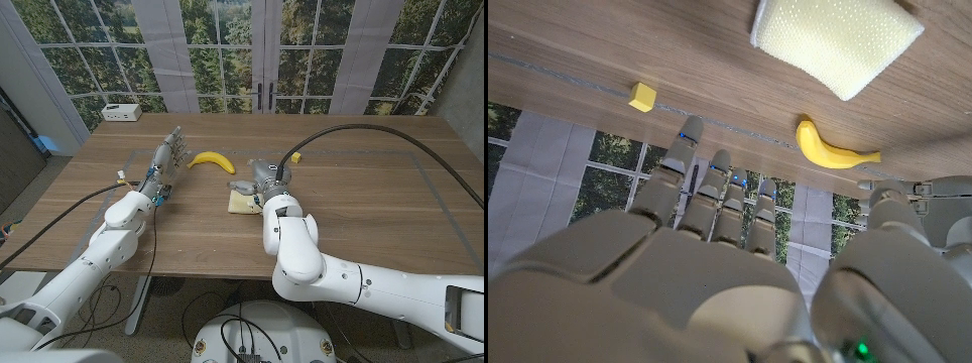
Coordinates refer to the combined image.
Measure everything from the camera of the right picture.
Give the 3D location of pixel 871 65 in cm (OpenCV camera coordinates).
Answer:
(11.0, -8.3, 16.2)

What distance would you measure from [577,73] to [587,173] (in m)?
0.315

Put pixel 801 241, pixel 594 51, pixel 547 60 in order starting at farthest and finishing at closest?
pixel 801 241
pixel 547 60
pixel 594 51

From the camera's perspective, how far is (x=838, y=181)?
0.568m

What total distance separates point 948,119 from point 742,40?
248 mm

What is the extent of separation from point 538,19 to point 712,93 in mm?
183

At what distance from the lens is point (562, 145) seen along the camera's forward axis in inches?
23.73

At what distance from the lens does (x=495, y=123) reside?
0.586m

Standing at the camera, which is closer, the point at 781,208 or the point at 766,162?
the point at 766,162

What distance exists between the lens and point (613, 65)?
0.310 metres

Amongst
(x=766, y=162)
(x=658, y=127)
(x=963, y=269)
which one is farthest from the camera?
(x=766, y=162)

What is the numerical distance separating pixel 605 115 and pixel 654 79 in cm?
23.5

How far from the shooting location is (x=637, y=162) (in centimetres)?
62.8

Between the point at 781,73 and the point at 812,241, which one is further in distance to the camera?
the point at 812,241

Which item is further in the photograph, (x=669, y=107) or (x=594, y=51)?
(x=669, y=107)

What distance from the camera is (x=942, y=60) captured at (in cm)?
17.0

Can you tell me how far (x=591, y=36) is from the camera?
265mm

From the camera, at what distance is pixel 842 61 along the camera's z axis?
169 mm

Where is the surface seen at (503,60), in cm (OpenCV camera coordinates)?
(-31.9, -15.8, 37.4)

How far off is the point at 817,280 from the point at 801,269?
6.1 cm

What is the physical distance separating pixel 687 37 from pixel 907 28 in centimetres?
18.4

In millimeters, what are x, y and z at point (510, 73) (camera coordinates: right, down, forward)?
(-337, -155, 405)

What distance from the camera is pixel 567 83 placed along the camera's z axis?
39.1 cm
